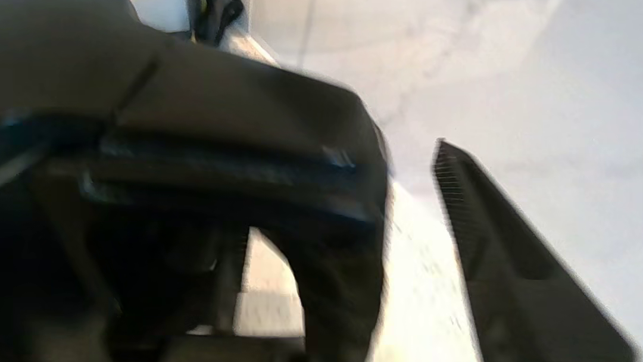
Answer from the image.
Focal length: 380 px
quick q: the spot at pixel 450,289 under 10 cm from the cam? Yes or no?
no
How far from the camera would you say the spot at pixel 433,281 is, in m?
The depth is 0.245 m.
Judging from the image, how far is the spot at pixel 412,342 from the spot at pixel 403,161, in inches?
Around 4.5 in.
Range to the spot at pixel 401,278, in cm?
Its depth is about 26.2 cm.
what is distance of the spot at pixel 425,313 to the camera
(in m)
It's about 0.246 m away.
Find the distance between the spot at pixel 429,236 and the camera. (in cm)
The spot at pixel 429,236 sits about 24.3 cm away.
